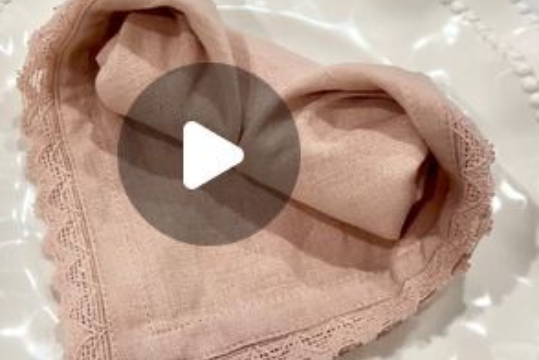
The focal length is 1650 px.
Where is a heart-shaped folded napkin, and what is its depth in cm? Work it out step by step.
Pixel: (257, 283)
Edges: (30, 169), (473, 247)
Apparent size = sqrt((473 - 30)^2 + (247 - 169)^2) = 450 px
Real size ≈ 16.5 cm
Depth = focal length * real size / apparent size = 1650 * 16.5 / 450 = 60.5 cm
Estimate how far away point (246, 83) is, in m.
0.617
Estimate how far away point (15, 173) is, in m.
0.634
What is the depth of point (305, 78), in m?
0.607
